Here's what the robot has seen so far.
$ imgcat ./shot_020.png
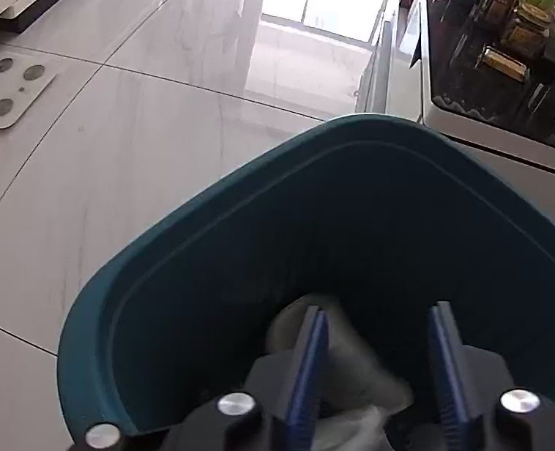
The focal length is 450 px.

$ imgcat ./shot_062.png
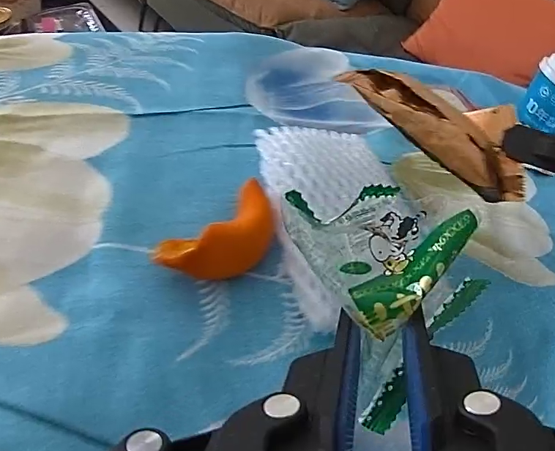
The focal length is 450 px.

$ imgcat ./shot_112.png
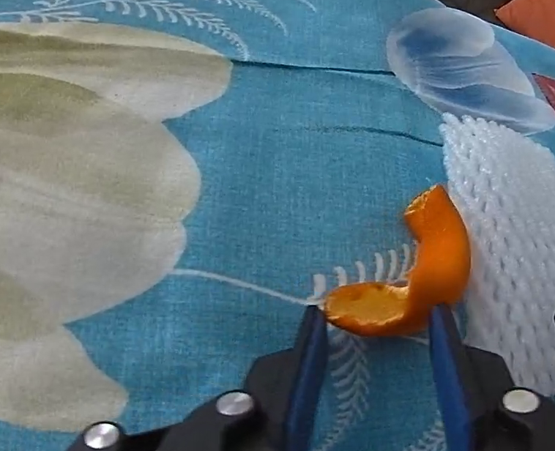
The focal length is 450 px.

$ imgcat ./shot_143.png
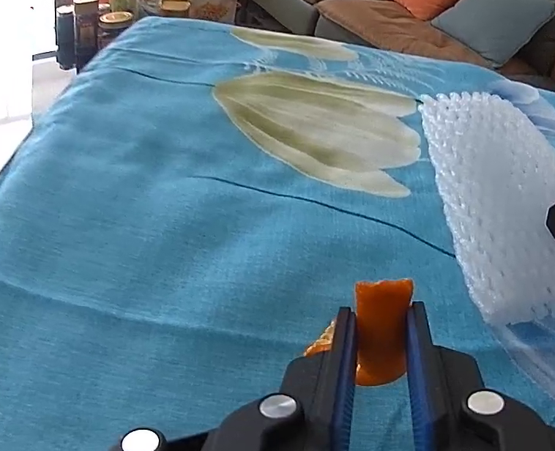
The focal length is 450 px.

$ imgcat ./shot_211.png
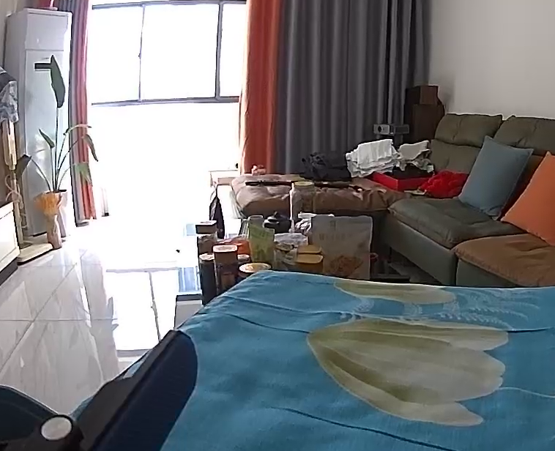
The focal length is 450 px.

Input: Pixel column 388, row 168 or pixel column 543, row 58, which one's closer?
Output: pixel column 543, row 58
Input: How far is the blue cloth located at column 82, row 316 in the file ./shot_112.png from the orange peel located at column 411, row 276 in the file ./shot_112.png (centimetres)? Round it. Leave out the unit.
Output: 9
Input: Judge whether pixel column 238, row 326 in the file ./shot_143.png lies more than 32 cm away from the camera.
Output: no
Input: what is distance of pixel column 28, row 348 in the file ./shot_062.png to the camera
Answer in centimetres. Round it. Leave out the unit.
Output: 15
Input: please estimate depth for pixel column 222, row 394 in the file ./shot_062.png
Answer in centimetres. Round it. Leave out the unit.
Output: 16
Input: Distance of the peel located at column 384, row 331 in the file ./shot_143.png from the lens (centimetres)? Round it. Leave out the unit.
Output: 12
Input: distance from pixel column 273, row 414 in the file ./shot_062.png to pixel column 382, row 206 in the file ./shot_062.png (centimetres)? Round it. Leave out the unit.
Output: 8
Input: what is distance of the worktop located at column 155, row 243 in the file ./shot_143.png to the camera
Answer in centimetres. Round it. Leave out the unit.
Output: 21
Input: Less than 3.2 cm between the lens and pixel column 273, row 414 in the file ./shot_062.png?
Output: no
